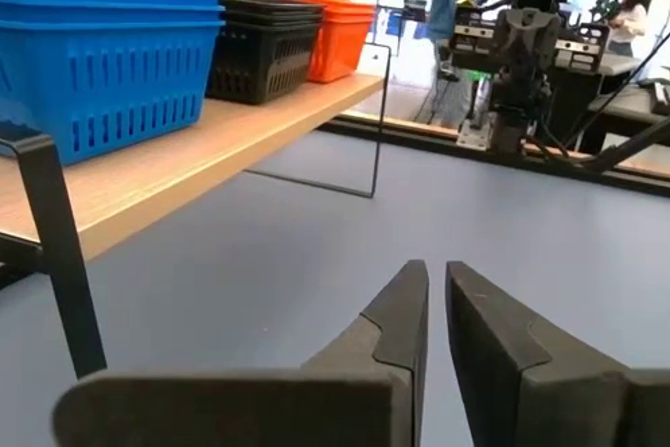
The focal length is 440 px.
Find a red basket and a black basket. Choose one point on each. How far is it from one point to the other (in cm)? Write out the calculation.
Red basket: pixel (350, 16), depth ≈ 39.1 cm
Black basket: pixel (260, 65), depth ≈ 29.0 cm
Difference in the image plane ≈ 9.2 cm
Depth difference = 39.1 - 29.0 = 10.1 cm
Straight-line distance = √(difference in the image plane² + depth difference²) = √(9.2² + 10.1²) = 13.7 cm
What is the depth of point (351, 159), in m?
0.671
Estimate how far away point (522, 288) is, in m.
0.407
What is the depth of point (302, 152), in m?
0.670
